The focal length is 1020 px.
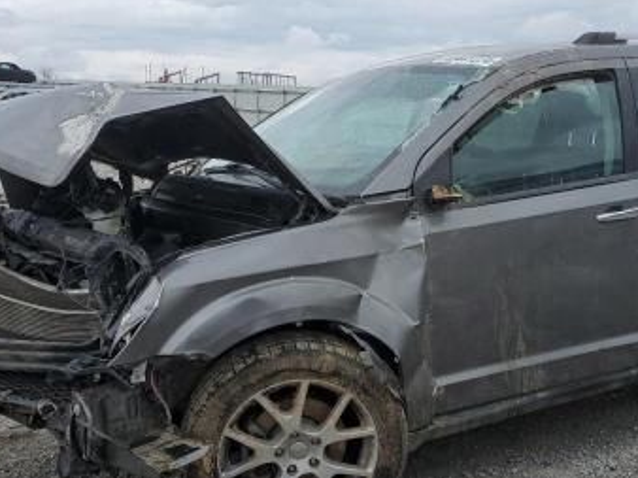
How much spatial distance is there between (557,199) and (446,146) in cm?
60

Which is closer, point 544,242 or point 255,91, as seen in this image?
point 544,242

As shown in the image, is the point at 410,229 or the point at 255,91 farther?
the point at 255,91

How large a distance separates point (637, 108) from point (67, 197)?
262cm

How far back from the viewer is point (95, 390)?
3.62 meters

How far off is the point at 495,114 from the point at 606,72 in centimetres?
72

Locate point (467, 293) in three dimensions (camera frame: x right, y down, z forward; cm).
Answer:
(60, 22, 410)

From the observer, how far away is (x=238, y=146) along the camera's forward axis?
3.94 m

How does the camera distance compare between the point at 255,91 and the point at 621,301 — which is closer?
the point at 621,301

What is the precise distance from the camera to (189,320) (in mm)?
3637

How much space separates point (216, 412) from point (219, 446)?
0.42 feet

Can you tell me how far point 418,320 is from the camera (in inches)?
157

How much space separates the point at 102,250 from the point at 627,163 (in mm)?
2362

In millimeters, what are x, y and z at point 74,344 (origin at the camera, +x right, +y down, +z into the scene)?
(-904, 395, 3856)

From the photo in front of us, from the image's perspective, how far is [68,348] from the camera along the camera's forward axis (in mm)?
3835

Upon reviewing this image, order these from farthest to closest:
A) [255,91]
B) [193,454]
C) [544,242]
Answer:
[255,91], [544,242], [193,454]

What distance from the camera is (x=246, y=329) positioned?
366 cm

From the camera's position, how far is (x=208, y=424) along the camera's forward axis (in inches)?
143

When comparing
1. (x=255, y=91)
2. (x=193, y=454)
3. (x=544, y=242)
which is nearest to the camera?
(x=193, y=454)

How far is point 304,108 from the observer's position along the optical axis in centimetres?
524

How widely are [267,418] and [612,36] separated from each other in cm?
253

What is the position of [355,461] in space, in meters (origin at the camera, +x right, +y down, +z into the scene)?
(0.14, 0.86, 3.91)

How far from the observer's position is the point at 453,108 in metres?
4.23
